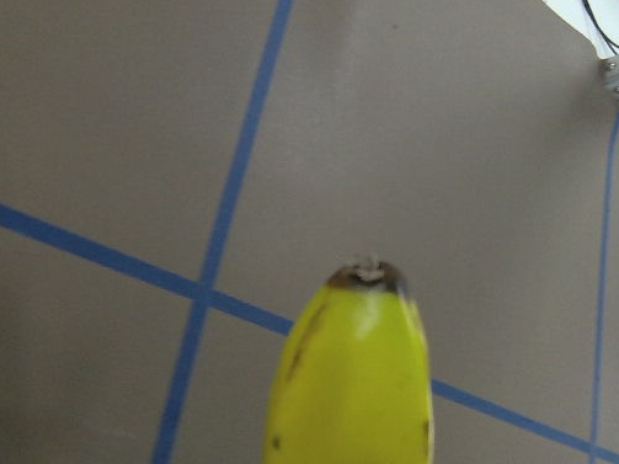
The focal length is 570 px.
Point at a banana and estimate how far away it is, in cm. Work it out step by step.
Location: (348, 424)
Opposite edges: (269, 407), (432, 425)
Apparent size = sqrt((432 - 269)**2 + (425 - 407)**2) = 164 px
Actual size ~ 3.4 cm
Distance = focal length * actual size / apparent size = 570 * 3.4 / 164 = 11.8 cm
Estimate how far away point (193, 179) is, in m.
0.319
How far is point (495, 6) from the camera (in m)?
0.499
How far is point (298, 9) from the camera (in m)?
0.374
